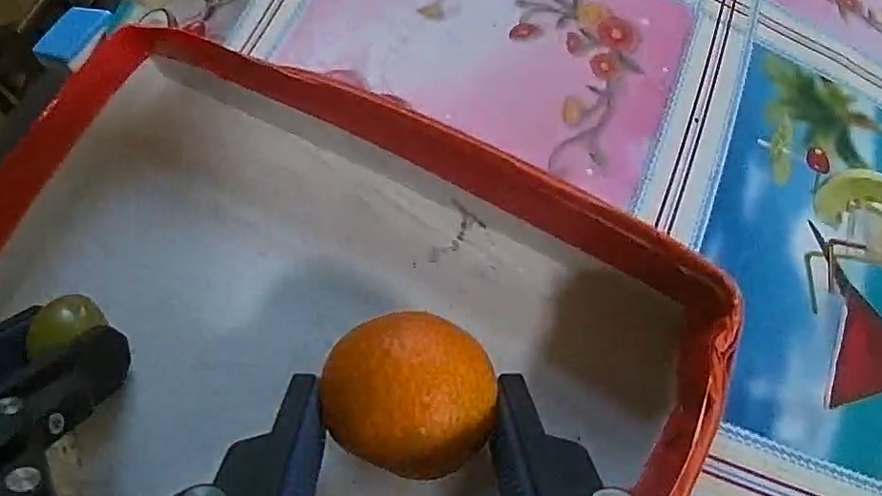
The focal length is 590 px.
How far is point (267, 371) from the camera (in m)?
0.134
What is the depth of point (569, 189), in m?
0.111
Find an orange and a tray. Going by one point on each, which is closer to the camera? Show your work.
Orange: pixel (407, 385), depth ≈ 10.1 cm
Tray: pixel (237, 209), depth ≈ 15.6 cm
Depths: 10.1 < 15.6
Answer: orange
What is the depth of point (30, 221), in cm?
16.1
